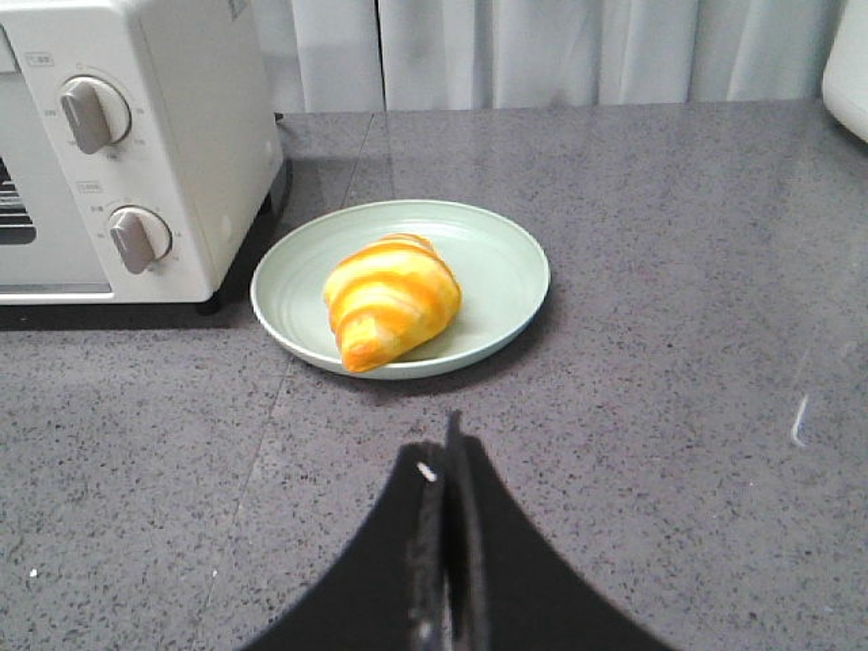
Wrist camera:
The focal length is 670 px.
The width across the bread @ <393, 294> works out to 7.7cm.
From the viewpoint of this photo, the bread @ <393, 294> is 37.1cm away.
